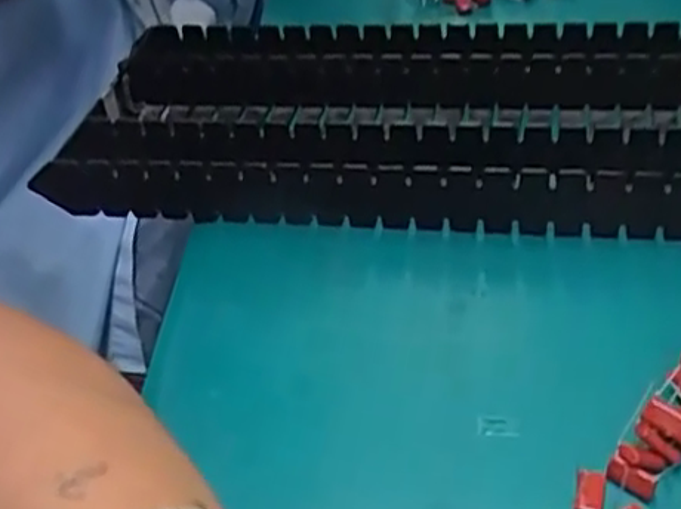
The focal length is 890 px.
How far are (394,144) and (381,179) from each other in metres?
0.03

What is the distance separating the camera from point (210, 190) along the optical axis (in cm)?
40.6

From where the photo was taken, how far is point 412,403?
328 millimetres

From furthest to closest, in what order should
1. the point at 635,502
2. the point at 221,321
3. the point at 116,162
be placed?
the point at 116,162 > the point at 221,321 > the point at 635,502

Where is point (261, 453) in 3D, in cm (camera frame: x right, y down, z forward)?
(-3.0, 7.5, 33.5)

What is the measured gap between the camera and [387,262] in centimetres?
38.3

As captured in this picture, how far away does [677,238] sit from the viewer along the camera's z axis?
0.38 meters

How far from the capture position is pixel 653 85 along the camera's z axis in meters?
0.43

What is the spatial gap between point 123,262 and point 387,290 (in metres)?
0.33

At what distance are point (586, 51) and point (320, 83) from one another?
5.30 inches

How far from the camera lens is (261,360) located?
0.35 m

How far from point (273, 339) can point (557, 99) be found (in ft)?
0.66

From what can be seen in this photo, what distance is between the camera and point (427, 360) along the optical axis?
1.127ft

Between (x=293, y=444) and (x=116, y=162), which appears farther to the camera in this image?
(x=116, y=162)

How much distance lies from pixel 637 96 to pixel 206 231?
222 millimetres

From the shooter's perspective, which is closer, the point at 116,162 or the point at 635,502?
the point at 635,502

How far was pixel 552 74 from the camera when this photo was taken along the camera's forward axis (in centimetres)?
44.5

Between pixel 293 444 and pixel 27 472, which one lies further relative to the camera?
pixel 293 444

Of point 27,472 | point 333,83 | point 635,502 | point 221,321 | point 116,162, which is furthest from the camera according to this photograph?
point 333,83

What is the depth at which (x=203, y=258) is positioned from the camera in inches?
15.67

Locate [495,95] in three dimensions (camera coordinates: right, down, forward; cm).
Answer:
(8.0, -8.2, 45.9)

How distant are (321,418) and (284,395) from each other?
0.02 metres

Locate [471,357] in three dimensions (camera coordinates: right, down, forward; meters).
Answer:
(0.051, 0.040, 0.344)
